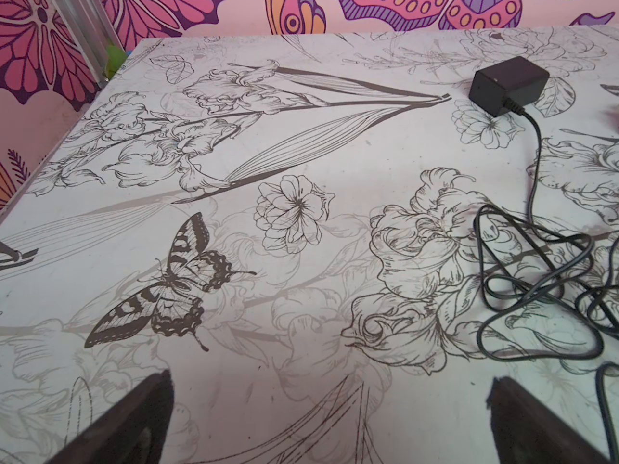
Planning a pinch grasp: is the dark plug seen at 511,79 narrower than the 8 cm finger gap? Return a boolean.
true
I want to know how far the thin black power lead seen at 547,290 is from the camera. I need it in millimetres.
Around 174 mm.
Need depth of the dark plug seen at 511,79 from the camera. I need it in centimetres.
26.3 cm.
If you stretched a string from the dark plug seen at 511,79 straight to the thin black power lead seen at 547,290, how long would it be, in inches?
~6.6 in
